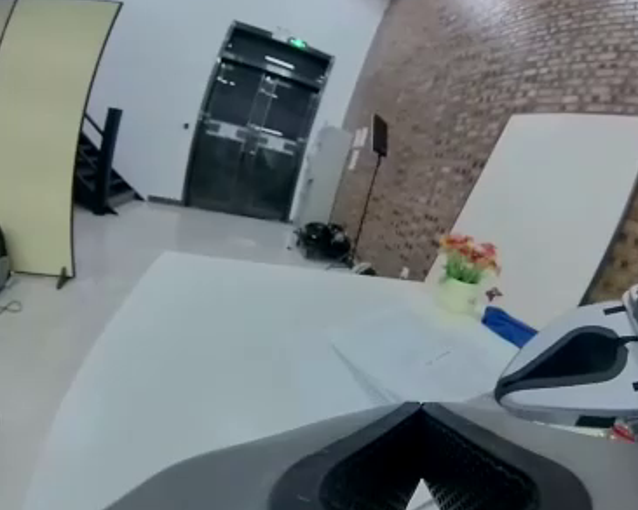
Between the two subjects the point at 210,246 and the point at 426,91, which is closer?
the point at 426,91

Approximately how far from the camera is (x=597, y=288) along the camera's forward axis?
0.73 m

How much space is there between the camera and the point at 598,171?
0.70 meters

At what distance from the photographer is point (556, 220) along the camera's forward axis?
844 mm

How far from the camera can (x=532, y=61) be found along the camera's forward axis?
3.863 feet

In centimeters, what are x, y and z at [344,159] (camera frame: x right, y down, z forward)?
(35.1, -155.7, 424.4)

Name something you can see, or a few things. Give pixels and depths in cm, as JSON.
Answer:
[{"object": "book", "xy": [415, 345], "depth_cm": 39.1}]

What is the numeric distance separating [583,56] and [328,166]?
3.66m

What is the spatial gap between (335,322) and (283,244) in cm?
351.0

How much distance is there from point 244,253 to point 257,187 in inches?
88.60

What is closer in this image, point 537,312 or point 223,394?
point 223,394

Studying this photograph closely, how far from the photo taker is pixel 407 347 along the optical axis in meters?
0.39

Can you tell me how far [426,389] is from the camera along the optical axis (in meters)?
0.29

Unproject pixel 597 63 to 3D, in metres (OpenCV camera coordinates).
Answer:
(1.392, -1.166, 0.746)

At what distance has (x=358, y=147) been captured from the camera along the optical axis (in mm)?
3872

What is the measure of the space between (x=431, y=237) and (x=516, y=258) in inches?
39.73

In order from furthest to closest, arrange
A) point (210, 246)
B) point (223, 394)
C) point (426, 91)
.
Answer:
point (210, 246)
point (426, 91)
point (223, 394)

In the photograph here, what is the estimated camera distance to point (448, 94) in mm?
2012
